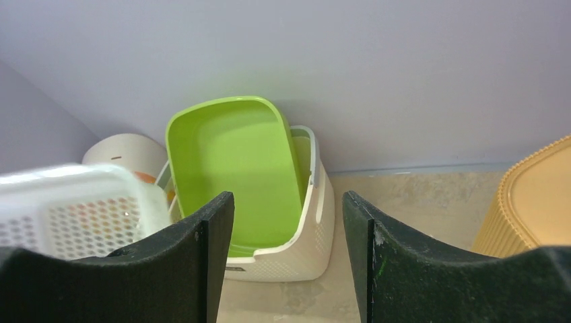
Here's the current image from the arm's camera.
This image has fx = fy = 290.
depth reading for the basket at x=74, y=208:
22.1cm
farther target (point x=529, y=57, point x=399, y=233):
Point x=529, y=57
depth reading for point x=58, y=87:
70.4cm
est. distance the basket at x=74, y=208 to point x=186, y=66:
42.8cm
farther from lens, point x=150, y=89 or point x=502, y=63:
Point x=150, y=89
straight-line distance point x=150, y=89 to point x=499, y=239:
68.2cm
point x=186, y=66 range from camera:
57.8cm
